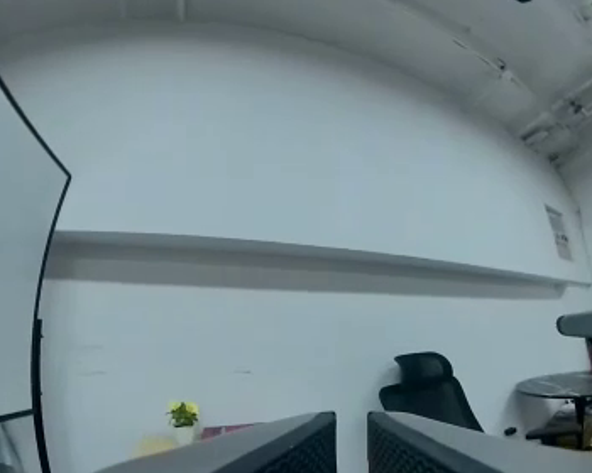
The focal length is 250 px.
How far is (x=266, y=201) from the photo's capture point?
1.09 meters

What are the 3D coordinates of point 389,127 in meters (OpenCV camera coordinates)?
(0.544, -0.693, 1.491)

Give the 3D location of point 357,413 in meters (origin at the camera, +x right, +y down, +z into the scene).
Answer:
(0.242, 0.772, 0.927)

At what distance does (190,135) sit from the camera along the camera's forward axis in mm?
1177

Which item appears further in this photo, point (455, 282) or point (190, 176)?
point (455, 282)

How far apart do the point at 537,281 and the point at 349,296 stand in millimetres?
1637

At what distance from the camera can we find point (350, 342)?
41.69 inches

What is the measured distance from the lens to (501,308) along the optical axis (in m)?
1.29

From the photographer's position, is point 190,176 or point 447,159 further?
point 447,159

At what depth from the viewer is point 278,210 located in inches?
42.87

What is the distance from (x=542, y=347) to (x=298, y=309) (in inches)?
74.42

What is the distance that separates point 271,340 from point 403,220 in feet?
2.76

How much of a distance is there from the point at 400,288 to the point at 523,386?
3.464ft

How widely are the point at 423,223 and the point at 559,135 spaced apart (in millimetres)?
2476

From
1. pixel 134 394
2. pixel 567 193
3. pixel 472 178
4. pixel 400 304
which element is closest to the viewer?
pixel 134 394

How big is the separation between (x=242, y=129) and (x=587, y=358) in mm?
3446

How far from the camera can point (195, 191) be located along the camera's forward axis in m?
1.06

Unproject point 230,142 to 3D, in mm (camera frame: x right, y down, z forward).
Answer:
(-302, -429, 1197)

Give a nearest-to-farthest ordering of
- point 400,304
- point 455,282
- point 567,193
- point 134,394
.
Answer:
point 134,394
point 400,304
point 455,282
point 567,193

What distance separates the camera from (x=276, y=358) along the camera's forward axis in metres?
0.98

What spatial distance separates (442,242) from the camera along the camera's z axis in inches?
47.45

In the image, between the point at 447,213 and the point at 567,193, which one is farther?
the point at 567,193

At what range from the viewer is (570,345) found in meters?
1.30
